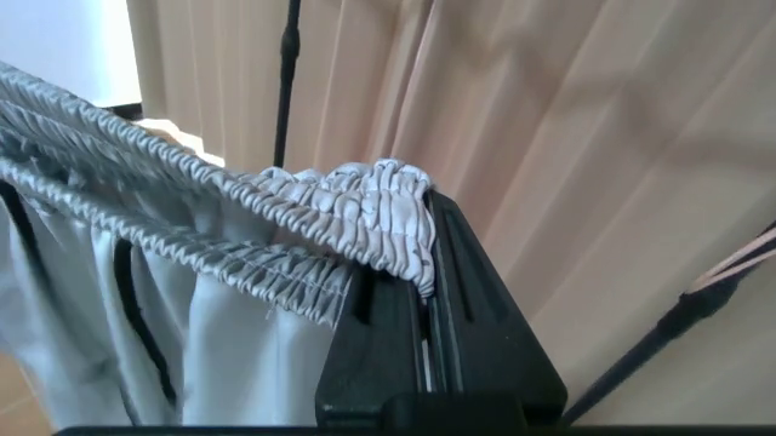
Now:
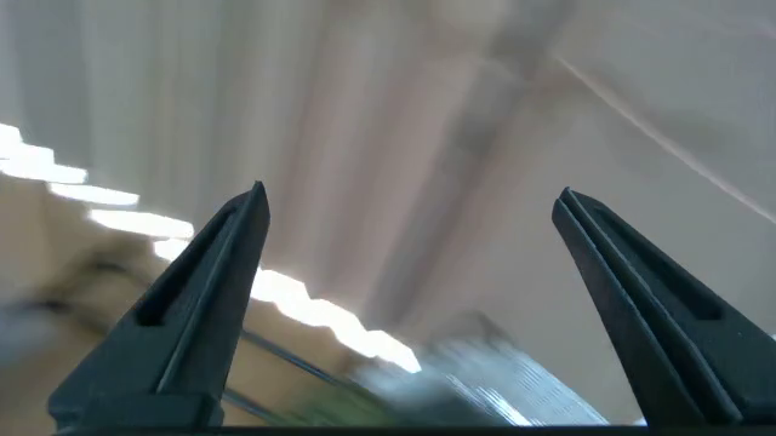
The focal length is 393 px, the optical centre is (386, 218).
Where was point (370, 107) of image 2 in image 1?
[545, 201]
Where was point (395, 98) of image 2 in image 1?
[575, 194]
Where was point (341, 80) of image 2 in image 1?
[515, 171]
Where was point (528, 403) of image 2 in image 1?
out of view
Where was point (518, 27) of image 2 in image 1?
[753, 138]
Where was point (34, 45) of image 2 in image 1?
[251, 113]
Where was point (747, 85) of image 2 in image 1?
out of view
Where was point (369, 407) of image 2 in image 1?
out of view
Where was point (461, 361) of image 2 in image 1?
out of view
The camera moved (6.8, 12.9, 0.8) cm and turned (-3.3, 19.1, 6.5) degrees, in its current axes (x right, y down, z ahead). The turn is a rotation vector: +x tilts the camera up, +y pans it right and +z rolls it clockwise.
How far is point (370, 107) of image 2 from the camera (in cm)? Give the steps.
In image 1: (545, 201)
Lens distortion: small
With the camera's turn undone = (545, 201) rotated by (3.3, -19.1, -6.5) degrees = (403, 171)
Shift in y = 171 - 107 = 64 px
Pixels from centre = 171 - 218 = -47 px
Depth = (focal length * move down - pixels from centre * move ahead) / shift = (393 * 12.9 - (-47) * 0.8) / 64 = (5069.7 - (-37.6)) / 64 = 5107.3 / 64 = 79.8 cm
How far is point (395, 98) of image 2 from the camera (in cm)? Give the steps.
In image 1: (575, 194)
Lens distortion: small
With the camera's turn undone = (575, 194) rotated by (3.3, -19.1, -6.5) degrees = (428, 162)
Shift in y = 162 - 98 = 64 px
Pixels from centre = 162 - 218 = -56 px
Depth = (focal length * move down - pixels from centre * move ahead) / shift = (393 * 12.9 - (-56) * 0.8) / 64 = (5069.7 - (-44.8)) / 64 = 5114.5 / 64 = 79.9 cm
